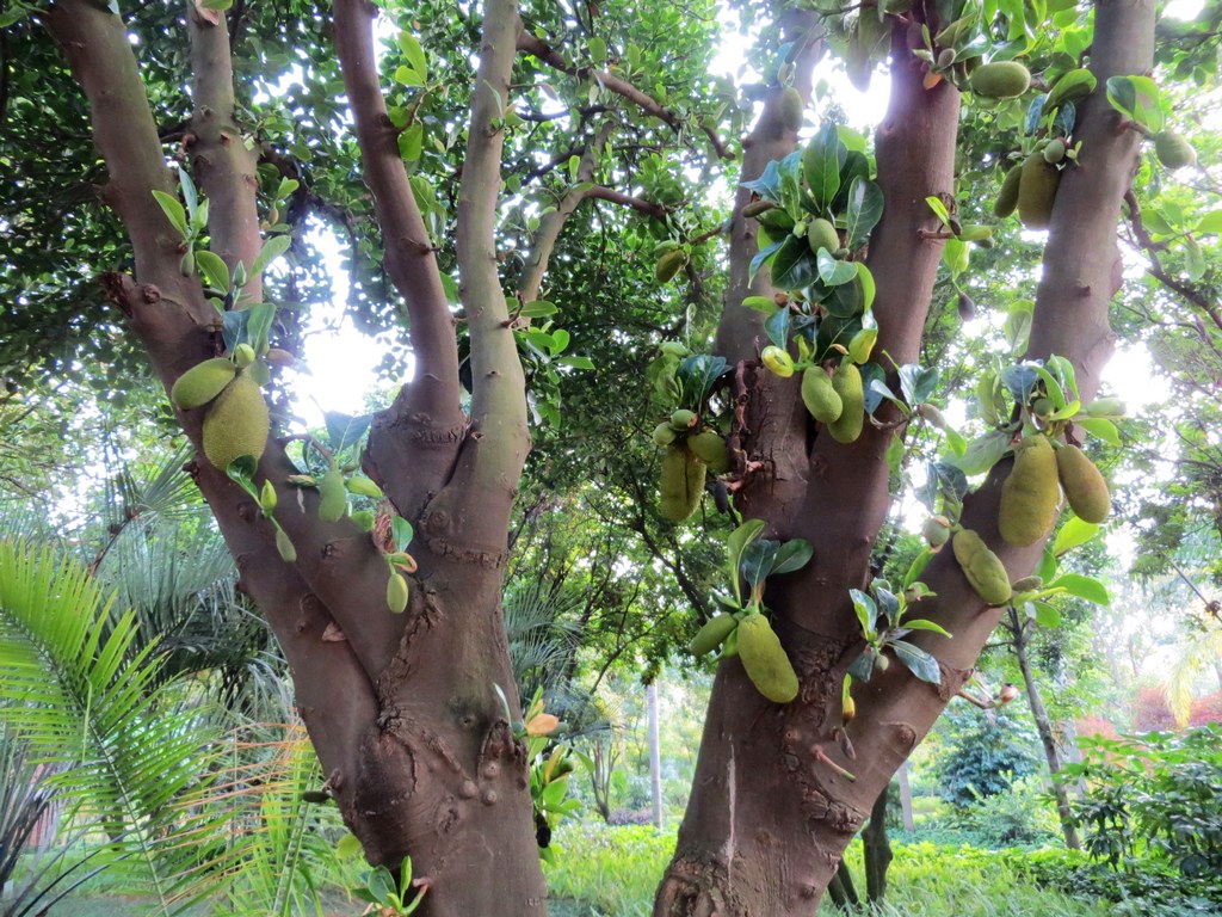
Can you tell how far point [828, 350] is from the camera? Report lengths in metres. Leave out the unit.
1.922
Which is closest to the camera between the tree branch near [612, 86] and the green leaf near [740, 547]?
green leaf
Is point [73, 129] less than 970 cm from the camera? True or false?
True
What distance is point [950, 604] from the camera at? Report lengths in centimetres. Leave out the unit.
181.1
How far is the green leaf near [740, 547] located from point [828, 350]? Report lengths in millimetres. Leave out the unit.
418
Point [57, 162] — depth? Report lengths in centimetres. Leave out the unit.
415.9
